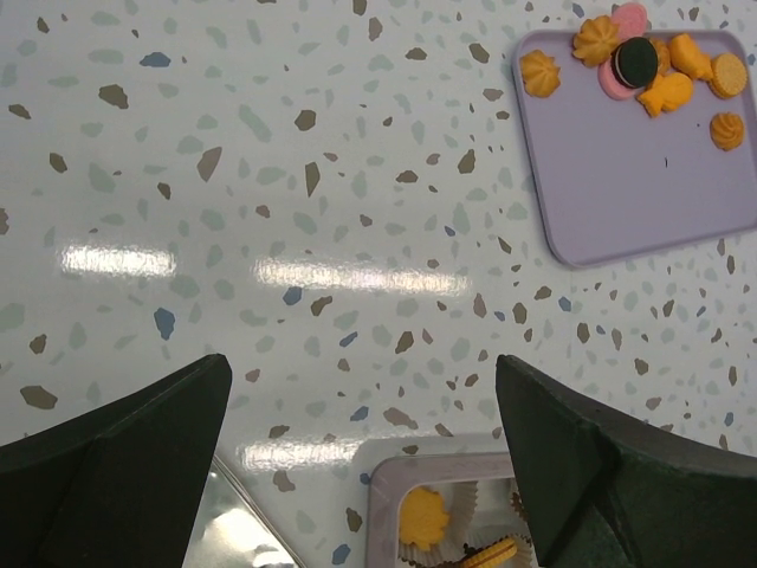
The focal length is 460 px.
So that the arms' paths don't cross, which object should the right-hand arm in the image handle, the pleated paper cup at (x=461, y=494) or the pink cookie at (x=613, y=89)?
The pink cookie.

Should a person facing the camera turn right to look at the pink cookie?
No.

